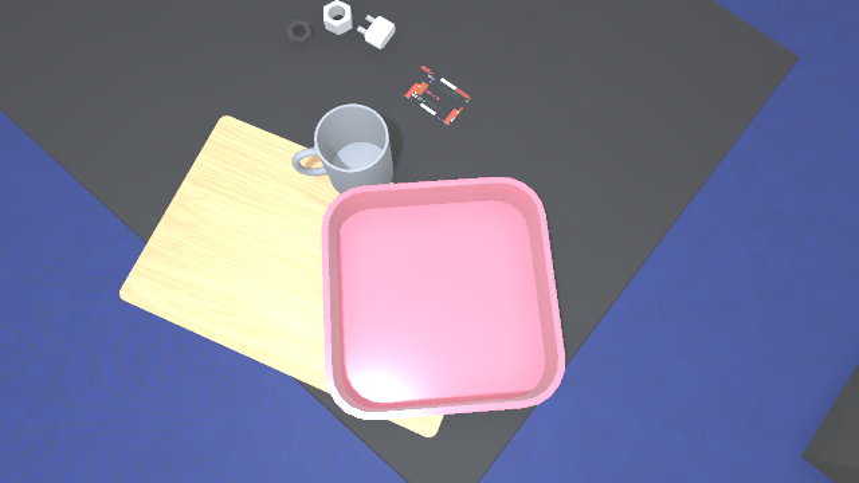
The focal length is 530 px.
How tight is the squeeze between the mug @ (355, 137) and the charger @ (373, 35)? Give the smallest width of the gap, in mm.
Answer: Around 143 millimetres
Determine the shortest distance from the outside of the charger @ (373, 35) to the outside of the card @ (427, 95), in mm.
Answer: Around 61 millimetres
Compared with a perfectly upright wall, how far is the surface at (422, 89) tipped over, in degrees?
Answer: Around 90 deg
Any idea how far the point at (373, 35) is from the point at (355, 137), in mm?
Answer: Around 158 millimetres
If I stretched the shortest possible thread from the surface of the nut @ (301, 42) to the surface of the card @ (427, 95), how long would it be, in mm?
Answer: Around 151 millimetres
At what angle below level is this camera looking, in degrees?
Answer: Around 76 deg
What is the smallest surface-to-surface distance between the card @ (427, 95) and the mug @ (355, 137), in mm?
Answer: Around 83 millimetres
